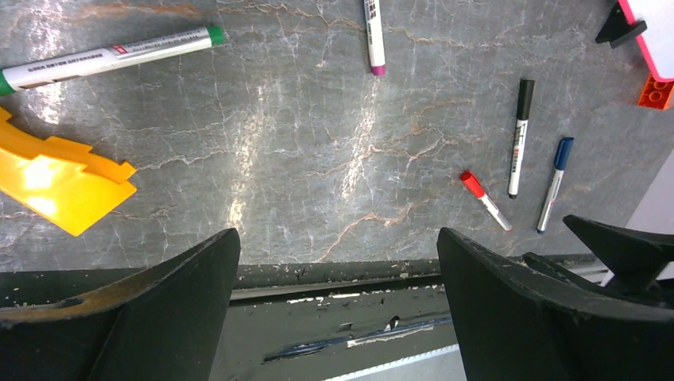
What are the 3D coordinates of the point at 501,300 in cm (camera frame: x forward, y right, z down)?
(9.1, 4.2, 2.9)

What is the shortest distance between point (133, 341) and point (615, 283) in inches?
17.20

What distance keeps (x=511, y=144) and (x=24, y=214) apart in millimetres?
410

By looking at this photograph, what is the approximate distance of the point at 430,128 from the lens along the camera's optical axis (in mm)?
307

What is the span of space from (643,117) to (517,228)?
0.27 m

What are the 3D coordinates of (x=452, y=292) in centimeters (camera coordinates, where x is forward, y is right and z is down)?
(12.8, 4.1, 3.7)

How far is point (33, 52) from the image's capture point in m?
0.16

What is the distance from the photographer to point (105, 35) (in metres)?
0.17

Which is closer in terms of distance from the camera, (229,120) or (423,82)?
(229,120)

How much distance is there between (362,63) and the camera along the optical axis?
0.814ft

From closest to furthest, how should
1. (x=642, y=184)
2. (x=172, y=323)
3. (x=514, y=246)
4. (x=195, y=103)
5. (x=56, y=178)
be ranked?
(x=172, y=323)
(x=56, y=178)
(x=195, y=103)
(x=514, y=246)
(x=642, y=184)

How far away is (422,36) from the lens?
0.863 ft

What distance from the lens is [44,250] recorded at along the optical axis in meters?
0.20

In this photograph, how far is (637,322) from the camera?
5.0 cm

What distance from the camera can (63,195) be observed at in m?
0.16

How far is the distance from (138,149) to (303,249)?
14.6cm

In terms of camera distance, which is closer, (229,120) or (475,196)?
(229,120)

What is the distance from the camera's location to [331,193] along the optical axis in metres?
0.28

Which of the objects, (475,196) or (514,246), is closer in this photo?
(475,196)

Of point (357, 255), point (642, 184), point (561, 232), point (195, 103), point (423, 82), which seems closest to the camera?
point (195, 103)

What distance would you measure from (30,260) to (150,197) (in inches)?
2.85

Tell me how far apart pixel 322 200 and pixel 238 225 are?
6.9cm

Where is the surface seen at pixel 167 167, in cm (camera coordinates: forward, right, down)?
(21.2, -10.9, -1.6)
